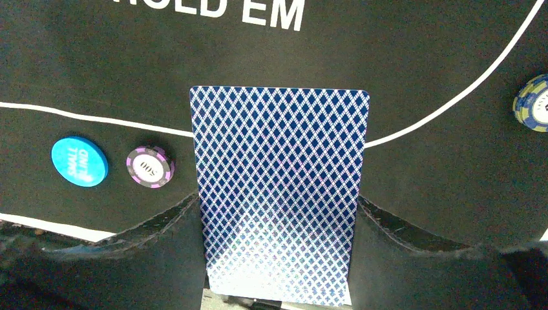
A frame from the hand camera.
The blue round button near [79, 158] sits 25 centimetres from the camera.
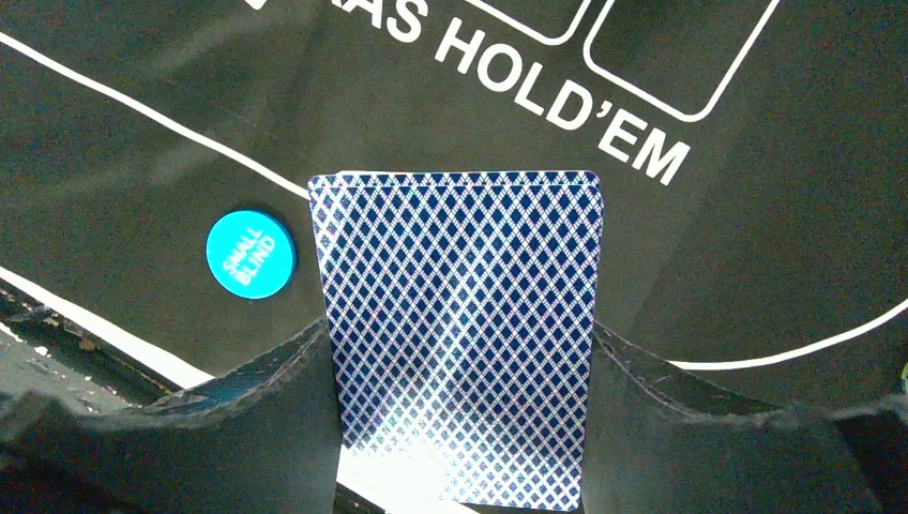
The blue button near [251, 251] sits 26 centimetres from the camera.
